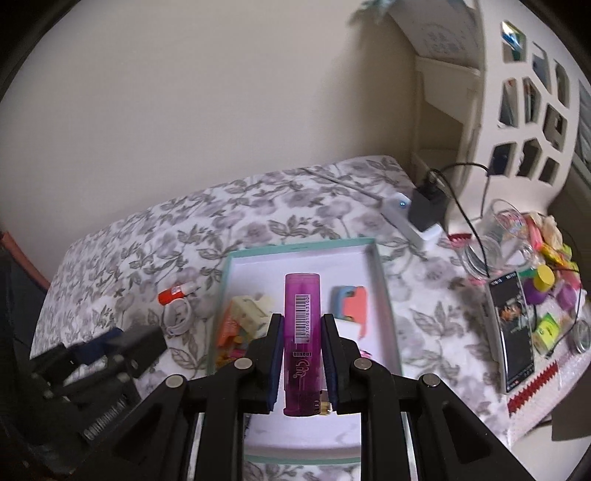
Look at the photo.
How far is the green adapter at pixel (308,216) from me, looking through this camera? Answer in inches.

not in the image

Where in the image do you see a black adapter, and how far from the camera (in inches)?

(427,209), 11.0 inches

